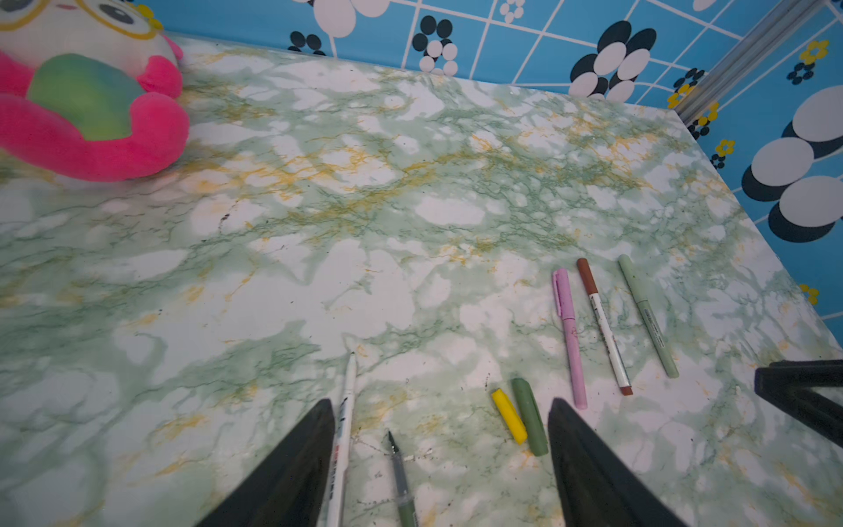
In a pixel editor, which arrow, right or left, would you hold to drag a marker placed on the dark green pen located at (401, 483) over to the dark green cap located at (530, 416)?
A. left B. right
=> B
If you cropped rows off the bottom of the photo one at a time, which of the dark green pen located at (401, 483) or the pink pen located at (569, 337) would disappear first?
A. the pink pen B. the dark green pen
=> B
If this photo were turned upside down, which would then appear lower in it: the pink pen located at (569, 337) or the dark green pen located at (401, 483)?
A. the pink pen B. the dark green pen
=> A
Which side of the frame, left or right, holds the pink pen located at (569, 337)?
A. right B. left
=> A
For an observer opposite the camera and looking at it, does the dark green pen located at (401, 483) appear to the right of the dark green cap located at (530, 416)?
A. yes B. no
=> A
